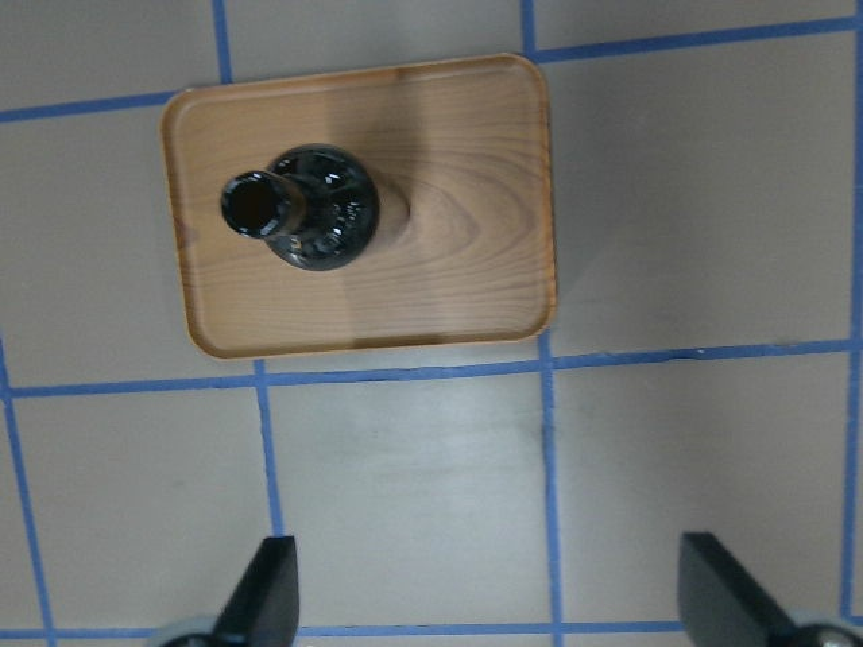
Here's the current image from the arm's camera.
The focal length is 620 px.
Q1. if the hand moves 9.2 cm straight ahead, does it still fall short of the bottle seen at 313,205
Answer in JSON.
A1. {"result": true}

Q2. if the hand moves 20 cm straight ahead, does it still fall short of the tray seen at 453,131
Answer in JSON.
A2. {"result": true}

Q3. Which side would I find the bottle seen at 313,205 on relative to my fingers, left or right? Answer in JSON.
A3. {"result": "left"}

